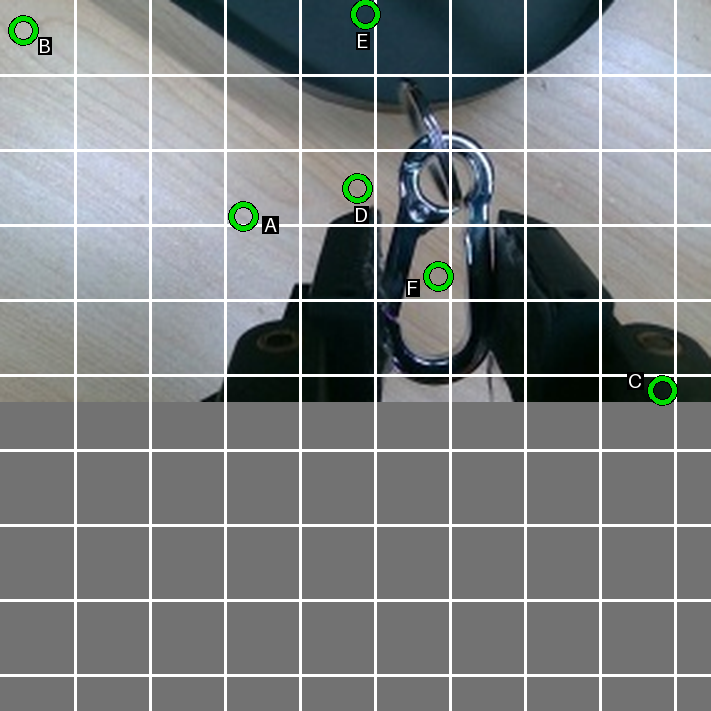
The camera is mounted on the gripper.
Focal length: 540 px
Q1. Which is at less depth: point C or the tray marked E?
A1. point C

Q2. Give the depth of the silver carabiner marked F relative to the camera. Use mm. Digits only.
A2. 191

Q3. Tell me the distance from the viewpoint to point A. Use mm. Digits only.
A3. 192

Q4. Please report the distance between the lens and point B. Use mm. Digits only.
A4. 191

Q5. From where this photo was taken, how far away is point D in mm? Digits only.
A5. 190

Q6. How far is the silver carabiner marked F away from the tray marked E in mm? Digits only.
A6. 93

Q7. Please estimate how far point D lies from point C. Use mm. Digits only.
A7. 139

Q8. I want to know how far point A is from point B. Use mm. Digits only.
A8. 94

